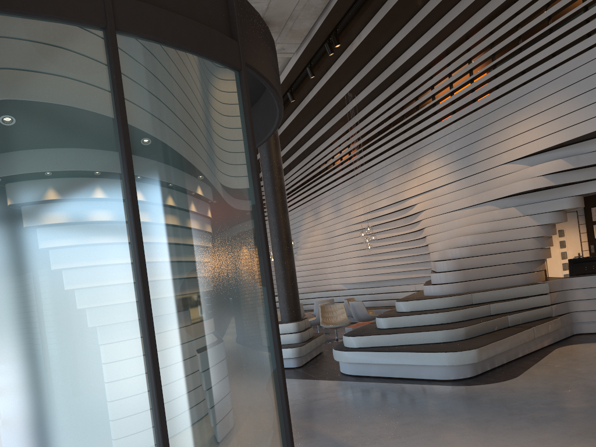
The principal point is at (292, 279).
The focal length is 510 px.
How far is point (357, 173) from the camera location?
44.4 ft

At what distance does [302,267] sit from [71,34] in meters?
15.2

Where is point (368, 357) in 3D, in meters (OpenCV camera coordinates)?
(1.03, 1.05, 6.89)

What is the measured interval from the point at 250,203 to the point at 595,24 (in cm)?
664

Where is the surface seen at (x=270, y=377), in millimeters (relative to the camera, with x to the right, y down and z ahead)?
(-88, 408, 2129)

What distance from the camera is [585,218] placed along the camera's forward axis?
10.4 meters

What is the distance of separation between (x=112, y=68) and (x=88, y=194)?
43 cm

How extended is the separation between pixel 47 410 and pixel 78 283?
39 centimetres

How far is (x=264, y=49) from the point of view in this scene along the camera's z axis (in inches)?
97.5

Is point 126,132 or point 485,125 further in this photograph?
point 485,125

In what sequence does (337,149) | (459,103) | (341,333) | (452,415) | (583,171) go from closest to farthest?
(452,415)
(583,171)
(459,103)
(341,333)
(337,149)

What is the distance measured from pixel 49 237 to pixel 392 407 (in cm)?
446

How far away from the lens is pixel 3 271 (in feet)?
4.90

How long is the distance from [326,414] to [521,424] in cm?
193

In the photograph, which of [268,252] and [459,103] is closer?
[268,252]

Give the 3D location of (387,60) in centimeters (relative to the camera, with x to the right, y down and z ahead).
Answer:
(194, -443, 1041)

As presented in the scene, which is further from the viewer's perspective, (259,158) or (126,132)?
(259,158)

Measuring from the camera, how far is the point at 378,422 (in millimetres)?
4932

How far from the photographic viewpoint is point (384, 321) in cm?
753

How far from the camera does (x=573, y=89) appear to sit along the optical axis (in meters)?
6.95

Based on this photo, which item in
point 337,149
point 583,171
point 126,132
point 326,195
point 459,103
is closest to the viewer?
point 126,132

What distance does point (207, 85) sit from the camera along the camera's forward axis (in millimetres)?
1985

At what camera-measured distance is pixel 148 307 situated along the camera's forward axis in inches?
66.5
